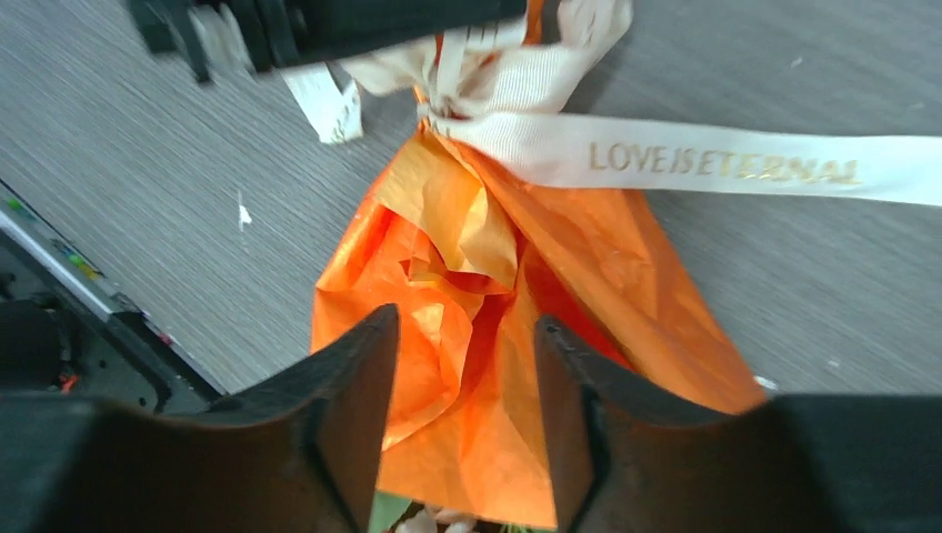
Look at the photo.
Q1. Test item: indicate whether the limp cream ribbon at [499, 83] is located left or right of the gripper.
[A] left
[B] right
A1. [B] right

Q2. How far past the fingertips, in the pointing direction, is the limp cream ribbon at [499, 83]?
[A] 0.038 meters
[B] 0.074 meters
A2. [B] 0.074 meters

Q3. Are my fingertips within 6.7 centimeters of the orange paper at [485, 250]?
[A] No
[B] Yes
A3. [B] Yes

